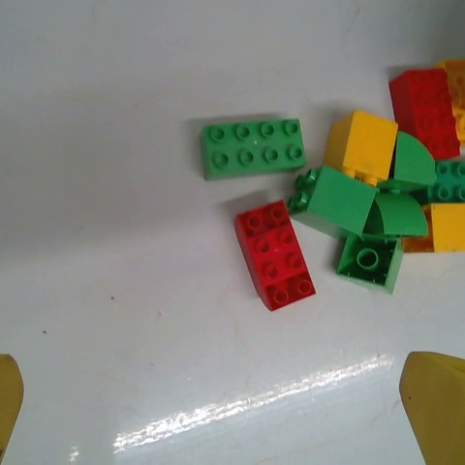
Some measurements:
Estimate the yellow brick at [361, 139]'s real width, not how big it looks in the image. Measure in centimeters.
roughly 4.3 centimeters
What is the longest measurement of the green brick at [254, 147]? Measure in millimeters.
roughly 65 millimeters
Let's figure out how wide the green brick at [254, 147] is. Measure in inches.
roughly 1.3 inches
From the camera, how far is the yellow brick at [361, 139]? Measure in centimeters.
roughly 23.6 centimeters
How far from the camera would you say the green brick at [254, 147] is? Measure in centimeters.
roughly 23.7 centimeters
